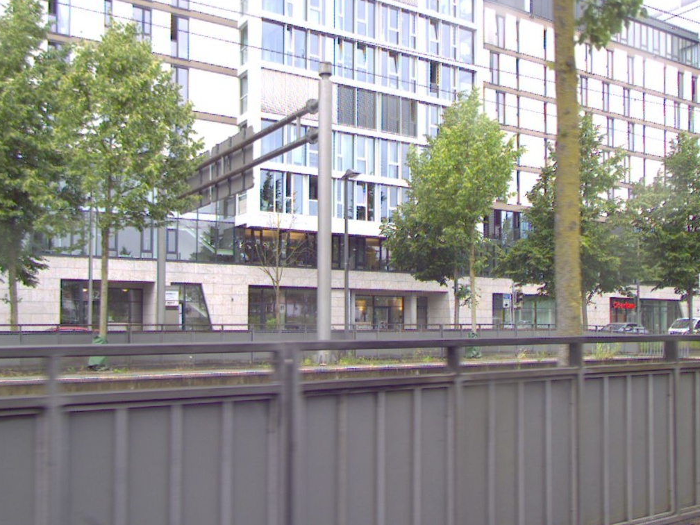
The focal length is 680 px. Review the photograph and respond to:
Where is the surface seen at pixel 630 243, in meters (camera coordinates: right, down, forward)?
(15.78, -1.00, 39.76)

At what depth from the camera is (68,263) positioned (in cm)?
3632

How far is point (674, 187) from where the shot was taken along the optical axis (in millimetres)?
46325

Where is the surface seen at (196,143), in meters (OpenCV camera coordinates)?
(-3.13, -2.31, 13.86)

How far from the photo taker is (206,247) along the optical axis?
4197cm

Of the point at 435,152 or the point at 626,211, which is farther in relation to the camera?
the point at 626,211

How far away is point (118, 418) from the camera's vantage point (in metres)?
8.40

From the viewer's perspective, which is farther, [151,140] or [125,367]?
[151,140]

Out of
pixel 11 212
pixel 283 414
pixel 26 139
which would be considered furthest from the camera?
pixel 11 212

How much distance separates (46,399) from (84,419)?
233cm

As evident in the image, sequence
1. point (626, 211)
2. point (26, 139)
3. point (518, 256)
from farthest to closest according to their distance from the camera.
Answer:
point (518, 256) > point (626, 211) > point (26, 139)

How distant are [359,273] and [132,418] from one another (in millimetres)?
38622

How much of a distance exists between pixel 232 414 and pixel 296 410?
986 millimetres

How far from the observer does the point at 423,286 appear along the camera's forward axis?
2078 inches

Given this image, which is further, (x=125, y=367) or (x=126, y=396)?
(x=125, y=367)

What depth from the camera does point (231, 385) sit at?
12.0 m

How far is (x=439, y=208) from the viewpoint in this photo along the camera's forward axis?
18.8 metres

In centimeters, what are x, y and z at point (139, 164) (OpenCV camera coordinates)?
(-391, -173, 1257)

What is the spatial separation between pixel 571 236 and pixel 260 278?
39404 millimetres

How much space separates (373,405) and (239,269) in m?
32.9

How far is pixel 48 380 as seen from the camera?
1038 cm

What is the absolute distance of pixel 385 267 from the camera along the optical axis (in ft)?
158

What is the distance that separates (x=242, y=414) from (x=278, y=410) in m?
0.62
